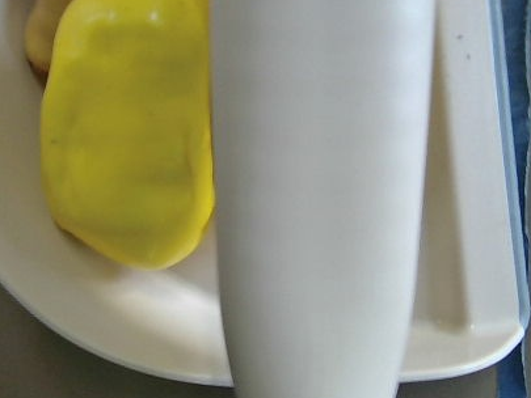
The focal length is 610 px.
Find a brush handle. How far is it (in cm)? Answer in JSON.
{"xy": [324, 28], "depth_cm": 8.8}
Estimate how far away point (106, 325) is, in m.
0.194
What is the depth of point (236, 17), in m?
0.093
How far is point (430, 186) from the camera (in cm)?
21.0
